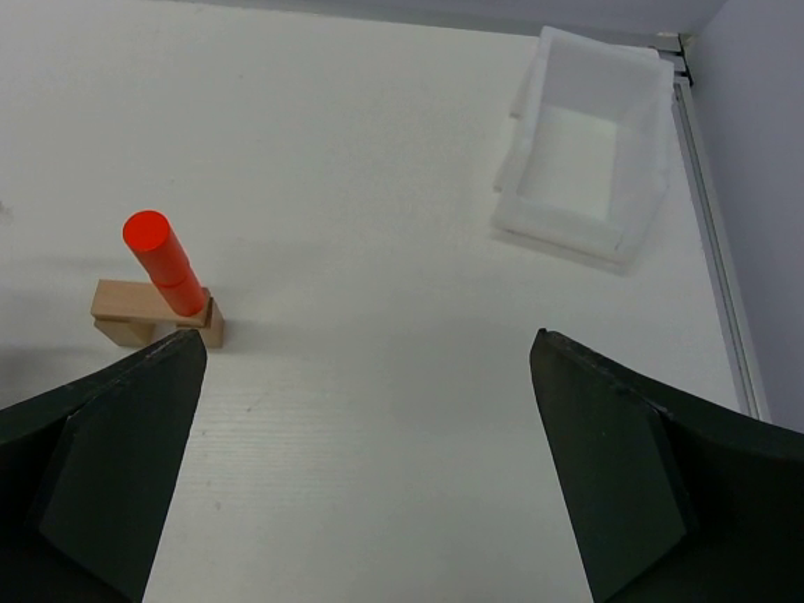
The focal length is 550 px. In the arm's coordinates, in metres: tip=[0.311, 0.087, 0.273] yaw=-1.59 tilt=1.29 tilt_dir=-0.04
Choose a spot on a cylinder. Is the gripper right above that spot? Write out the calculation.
Cylinder: at (150, 236)
Spot straight below the gripper: (340, 453)
Offset right in the picture ≈ -0.104 m
Offset up in the picture ≈ 0.089 m
Picture right, in the arm's axes = (cos(yaw), sin(yaw)) = (cos(-1.59), sin(-1.59)) = (-0.019, -1.000)
Picture up, in the arm's axes = (-sin(yaw), cos(yaw)) = (1.000, -0.019)
Move = offset right × picture right + offset up × picture up = -0.104 × (-0.019, -1.000) + 0.089 × (1.000, -0.019) = (0.091, 0.102) m
Goal = tip + move = (0.311, 0.087) + (0.091, 0.102) = (0.402, 0.189) m
Length of the move = √(0.091² + 0.102²) = 0.137 m
Lined up (within 0.02 m)? 0.137 ≥ 0.02, so no
